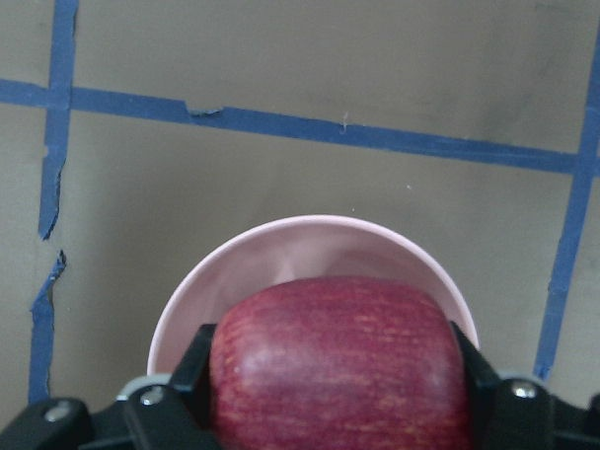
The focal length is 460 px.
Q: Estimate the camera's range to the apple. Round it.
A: approx. 11 cm
